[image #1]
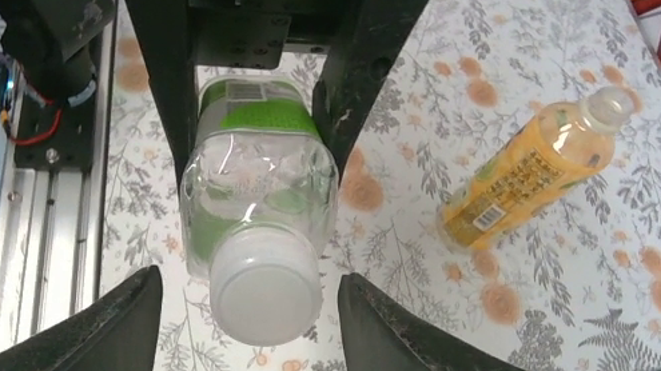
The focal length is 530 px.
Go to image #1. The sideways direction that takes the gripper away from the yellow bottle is left.
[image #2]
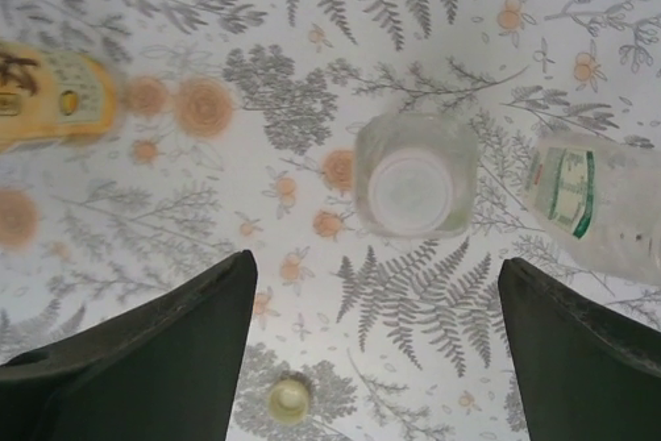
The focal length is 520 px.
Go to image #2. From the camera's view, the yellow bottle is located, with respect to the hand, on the left.
